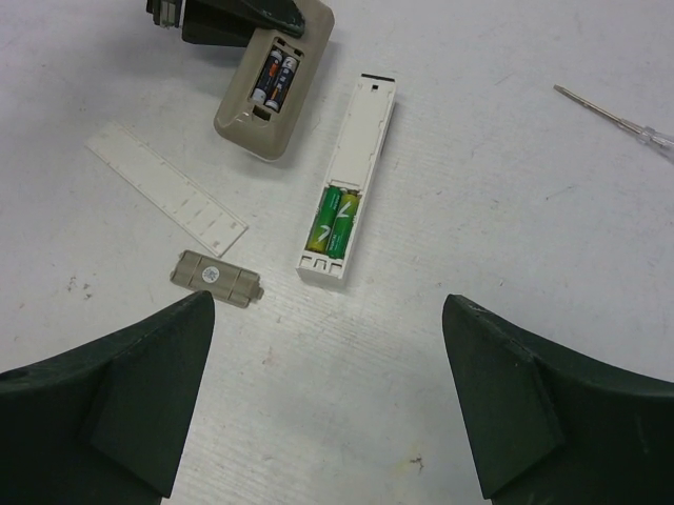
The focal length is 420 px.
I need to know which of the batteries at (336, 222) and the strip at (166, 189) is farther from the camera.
The strip.

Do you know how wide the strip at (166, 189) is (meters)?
0.029 meters.

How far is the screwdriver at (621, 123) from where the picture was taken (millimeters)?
286 millimeters.

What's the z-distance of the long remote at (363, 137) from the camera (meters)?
0.273 meters.

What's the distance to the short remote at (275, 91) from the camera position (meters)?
0.272 meters.

